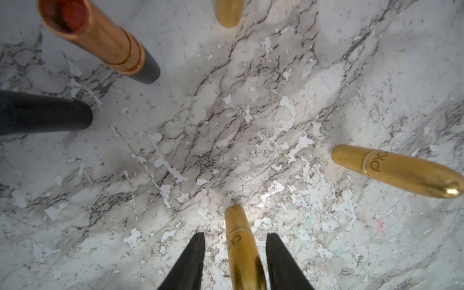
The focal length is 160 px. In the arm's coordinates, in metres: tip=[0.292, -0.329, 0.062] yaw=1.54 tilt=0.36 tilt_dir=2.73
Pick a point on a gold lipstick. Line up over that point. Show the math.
Gold lipstick: at (242, 250)
Where the gripper would land: (229, 218)
Gap right in the image ≈ 0.004 m
Gap up in the image ≈ -0.005 m
Image right, in the arm's axes = (cos(yaw), sin(yaw)) = (cos(1.54), sin(1.54)) = (0.031, 1.000)
Image up, in the arm's axes = (-sin(yaw), cos(yaw)) = (-1.000, 0.031)
Move = gap right × image right + gap up × image up = 0.004 × (0.031, 1.000) + (-0.005) × (-1.000, 0.031) = (0.005, 0.004) m
Goal = tip + move = (0.292, -0.329) + (0.005, 0.004) = (0.297, -0.325) m
Distance to move = √(0.005² + 0.004²) = 0.006 m
Already lined up (within 0.02 m)? 0.006 < 0.02, so yes
